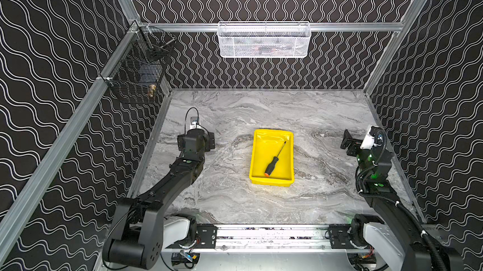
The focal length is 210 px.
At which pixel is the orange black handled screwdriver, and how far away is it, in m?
(269, 169), 0.894 m
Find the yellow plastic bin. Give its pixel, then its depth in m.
(267, 144), 1.005 m
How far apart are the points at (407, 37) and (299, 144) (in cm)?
69.2
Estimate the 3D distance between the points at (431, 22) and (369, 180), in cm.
67.1
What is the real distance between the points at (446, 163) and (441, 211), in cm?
18.3
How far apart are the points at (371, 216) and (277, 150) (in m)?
0.438
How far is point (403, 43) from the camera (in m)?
0.976
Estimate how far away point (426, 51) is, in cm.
83.3
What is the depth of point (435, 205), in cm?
78.4
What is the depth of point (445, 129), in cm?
74.1
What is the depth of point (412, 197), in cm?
90.5
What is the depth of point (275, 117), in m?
1.107
